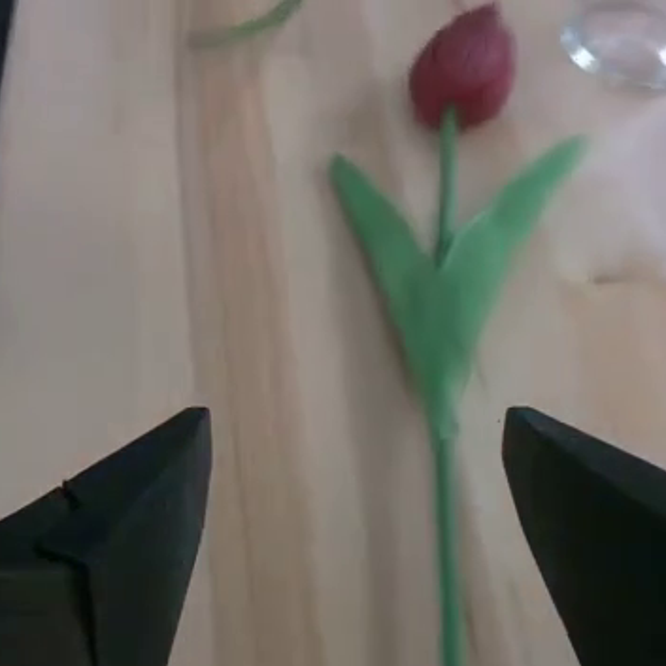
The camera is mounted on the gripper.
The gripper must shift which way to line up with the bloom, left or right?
right
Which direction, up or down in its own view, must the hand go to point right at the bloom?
up
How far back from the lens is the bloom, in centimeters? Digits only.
20.4
